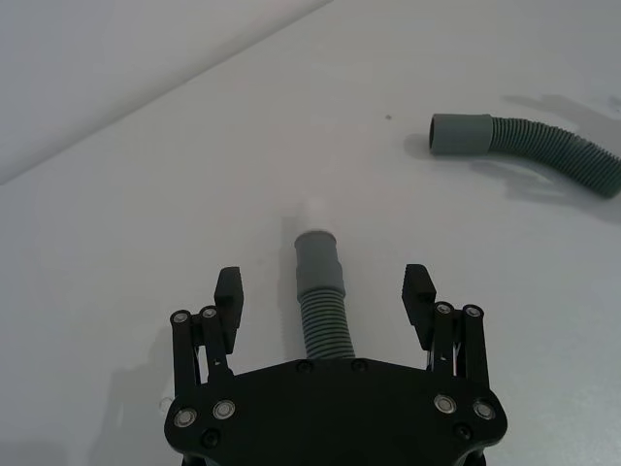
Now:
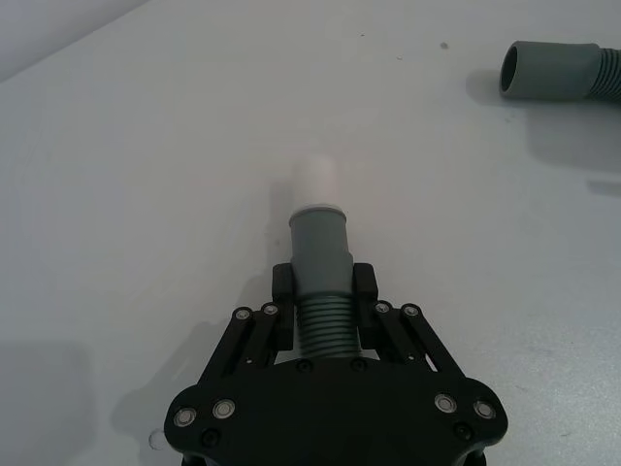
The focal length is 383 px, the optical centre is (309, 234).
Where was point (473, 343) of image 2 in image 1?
[396, 332]
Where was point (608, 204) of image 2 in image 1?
[505, 229]
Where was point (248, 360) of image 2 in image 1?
on the gripper
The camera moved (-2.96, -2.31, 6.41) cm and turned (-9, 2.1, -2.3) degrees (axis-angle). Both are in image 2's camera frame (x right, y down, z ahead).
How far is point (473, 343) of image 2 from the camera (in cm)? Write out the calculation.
Same point in image 1: (396, 332)
Lens distortion: small
Corrected for the turn = (396, 332) rotated by (9, -2.1, 2.3) degrees = (376, 272)
Disparity in x = 376 - 473 = -97 px
Pixels from centre = 376 - 309 = 67 px
Depth = (focal length * move right - pixels from centre * move ahead) / disparity = (383 * (-2.96) - 67 * 6.41) / (-97) = (-1133.68 - 429.47) / (-97) = -1563.15 / (-97) = 16.1 cm
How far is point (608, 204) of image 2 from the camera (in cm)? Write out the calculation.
Same point in image 1: (505, 229)
Lens distortion: small
Corrected for the turn = (505, 229) rotated by (9, -2.1, 2.3) degrees = (491, 176)
Disparity in x = 491 - 608 = -117 px
Pixels from centre = 491 - 309 = 182 px
Depth = (focal length * move right - pixels from centre * move ahead) / disparity = (383 * (-2.96) - 182 * 6.41) / (-117) = (-1133.68 - 1166.62) / (-117) = -2300.3 / (-117) = 19.7 cm
